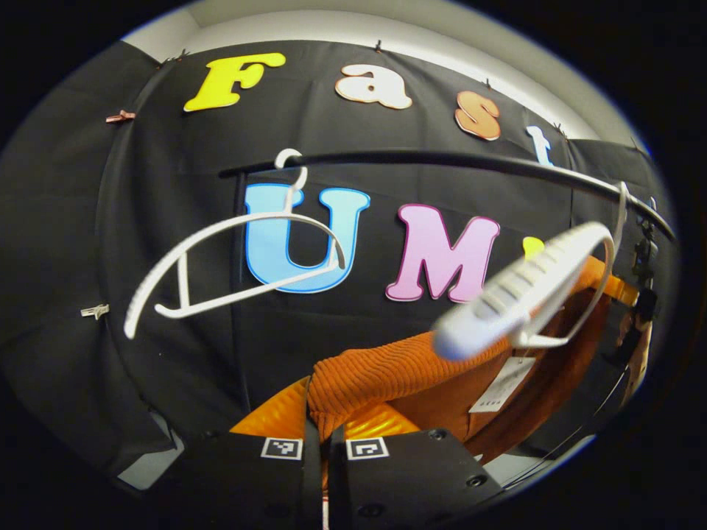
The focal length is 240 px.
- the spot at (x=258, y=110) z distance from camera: 49.9 cm.
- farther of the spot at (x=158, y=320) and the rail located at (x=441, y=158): The spot at (x=158, y=320).
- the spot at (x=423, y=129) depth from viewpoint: 59.7 cm.
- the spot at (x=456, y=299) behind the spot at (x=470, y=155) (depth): 53.4 cm.
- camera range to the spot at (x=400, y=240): 64.2 cm.
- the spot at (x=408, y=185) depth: 61.8 cm.
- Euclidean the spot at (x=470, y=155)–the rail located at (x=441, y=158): 2.9 cm.
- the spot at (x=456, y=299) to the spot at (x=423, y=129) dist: 61.9 cm.
